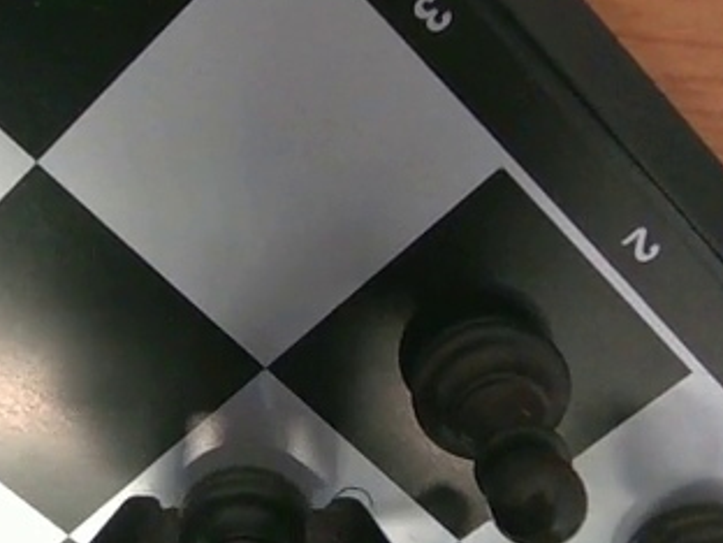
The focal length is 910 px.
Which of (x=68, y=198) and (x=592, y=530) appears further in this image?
(x=592, y=530)

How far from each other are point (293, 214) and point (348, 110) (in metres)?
0.012

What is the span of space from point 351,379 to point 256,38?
0.037 metres

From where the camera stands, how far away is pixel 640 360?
0.100 meters

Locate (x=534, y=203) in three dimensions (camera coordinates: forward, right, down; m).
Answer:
(0.091, 0.017, -0.007)

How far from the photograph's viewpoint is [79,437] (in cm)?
9.6

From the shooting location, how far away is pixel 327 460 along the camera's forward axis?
10.0 centimetres

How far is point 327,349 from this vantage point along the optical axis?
0.312 ft

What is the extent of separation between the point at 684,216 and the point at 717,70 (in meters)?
0.021

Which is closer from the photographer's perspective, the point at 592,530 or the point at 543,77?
the point at 543,77

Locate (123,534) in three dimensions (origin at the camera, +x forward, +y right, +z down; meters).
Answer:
(0.079, -0.021, 0.023)

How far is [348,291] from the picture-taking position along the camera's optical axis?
0.093 meters

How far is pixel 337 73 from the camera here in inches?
3.30

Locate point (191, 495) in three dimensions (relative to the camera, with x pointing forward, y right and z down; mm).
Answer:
(99, -19, 24)

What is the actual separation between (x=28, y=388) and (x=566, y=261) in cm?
5.7

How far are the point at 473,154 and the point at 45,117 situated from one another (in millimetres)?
41

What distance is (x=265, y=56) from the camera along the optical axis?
0.270 ft

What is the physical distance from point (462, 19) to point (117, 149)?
0.112 feet

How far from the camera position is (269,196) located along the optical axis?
0.088 meters

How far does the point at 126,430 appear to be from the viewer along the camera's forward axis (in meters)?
0.097
